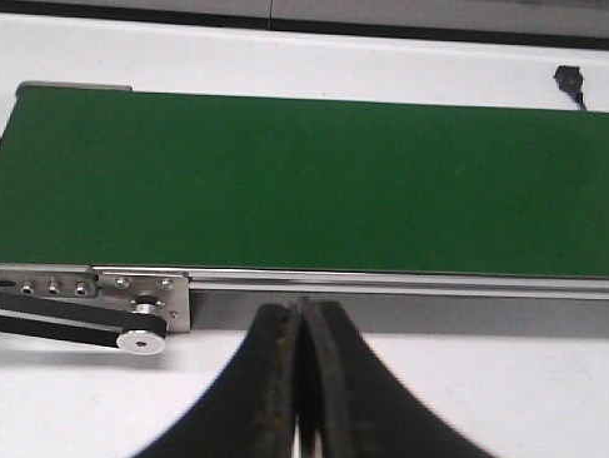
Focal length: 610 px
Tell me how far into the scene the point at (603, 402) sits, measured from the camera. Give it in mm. 400 mm
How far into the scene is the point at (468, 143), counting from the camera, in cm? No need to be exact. 43 cm
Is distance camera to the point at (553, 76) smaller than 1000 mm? Yes
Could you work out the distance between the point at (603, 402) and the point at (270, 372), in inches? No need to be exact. 15 in
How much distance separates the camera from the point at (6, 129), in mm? 399 mm
